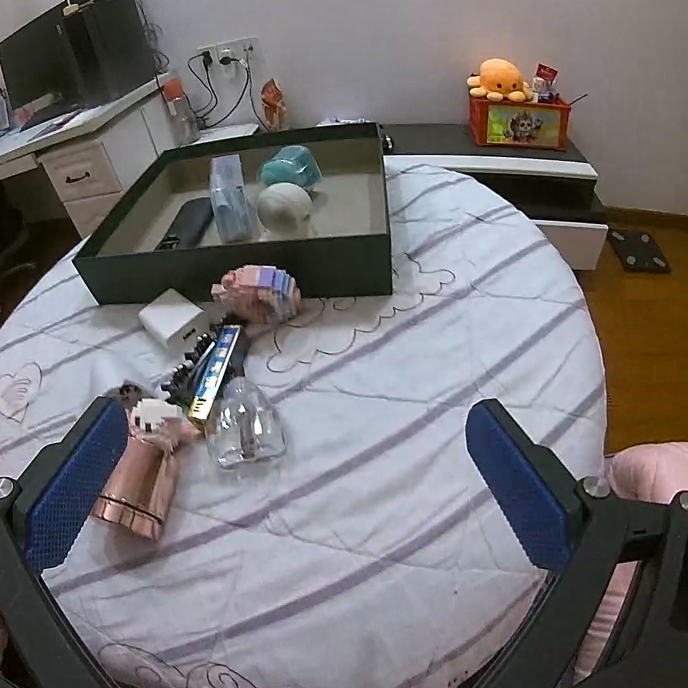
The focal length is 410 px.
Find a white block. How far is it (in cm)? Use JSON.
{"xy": [174, 323], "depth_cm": 29.9}
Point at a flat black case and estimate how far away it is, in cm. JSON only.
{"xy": [190, 223], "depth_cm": 41.9}
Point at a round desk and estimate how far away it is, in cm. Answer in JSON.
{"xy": [434, 364], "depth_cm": 24.9}
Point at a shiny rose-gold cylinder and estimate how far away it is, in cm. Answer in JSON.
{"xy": [138, 485], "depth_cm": 18.8}
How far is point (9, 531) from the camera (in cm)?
5.0
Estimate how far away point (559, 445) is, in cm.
18.4
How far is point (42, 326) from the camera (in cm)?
35.5
